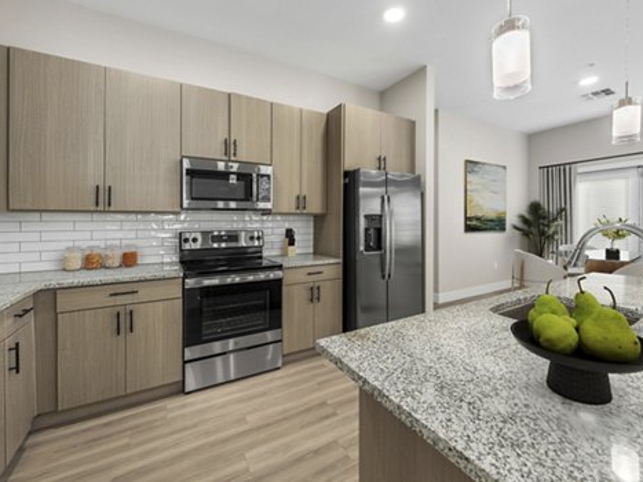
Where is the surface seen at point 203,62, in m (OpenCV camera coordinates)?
(-1.09, -1.66, 3.17)

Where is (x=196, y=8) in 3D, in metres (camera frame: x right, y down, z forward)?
(-0.99, -1.85, 2.73)

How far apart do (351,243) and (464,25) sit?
7.02 feet

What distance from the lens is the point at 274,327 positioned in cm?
278

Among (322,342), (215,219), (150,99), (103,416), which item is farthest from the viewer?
(215,219)

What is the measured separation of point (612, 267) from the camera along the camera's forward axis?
3470mm

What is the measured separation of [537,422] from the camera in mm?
596

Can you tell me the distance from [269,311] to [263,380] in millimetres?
545

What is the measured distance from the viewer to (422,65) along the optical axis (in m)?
3.55

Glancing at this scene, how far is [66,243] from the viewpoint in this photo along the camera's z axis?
262 cm

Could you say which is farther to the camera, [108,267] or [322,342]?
[108,267]

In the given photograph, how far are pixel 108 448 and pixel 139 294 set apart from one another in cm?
91

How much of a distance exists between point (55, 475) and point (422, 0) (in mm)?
3809

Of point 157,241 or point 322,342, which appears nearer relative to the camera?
point 322,342

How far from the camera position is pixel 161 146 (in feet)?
8.69

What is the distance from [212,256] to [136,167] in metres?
0.94

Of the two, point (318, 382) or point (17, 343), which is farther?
point (318, 382)

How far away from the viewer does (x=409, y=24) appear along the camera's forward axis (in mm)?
2838

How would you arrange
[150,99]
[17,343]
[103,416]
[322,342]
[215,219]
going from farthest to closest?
[215,219] → [150,99] → [103,416] → [17,343] → [322,342]

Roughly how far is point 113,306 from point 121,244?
782 mm

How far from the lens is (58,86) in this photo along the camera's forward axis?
233 centimetres

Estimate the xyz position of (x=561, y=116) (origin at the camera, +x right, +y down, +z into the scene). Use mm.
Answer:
(3830, -1977, 5068)

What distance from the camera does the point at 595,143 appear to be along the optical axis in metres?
5.11
